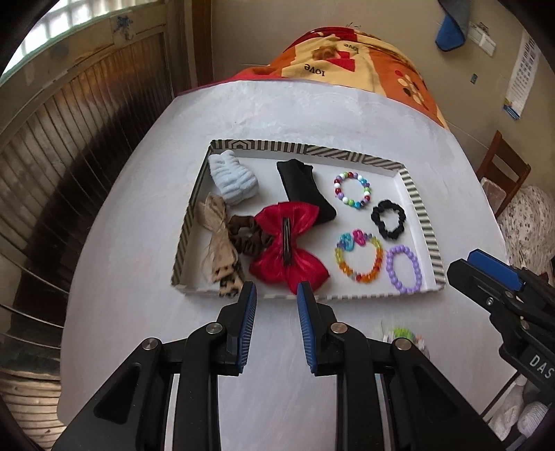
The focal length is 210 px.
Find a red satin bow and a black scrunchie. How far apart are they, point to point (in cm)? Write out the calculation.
Red satin bow: pixel (269, 266), depth: about 22.0 cm
Black scrunchie: pixel (384, 205), depth: about 29.3 cm
Gap in the image plane: about 18.7 cm
Depth gap = 29.3 - 22.0 = 7.3 cm
Straight-line distance = sqrt(gap in the image plane^2 + depth gap^2) = sqrt(18.7^2 + 7.3^2) = 20.1 cm
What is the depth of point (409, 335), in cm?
20.2
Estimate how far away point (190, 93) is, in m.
0.40
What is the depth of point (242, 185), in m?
0.26
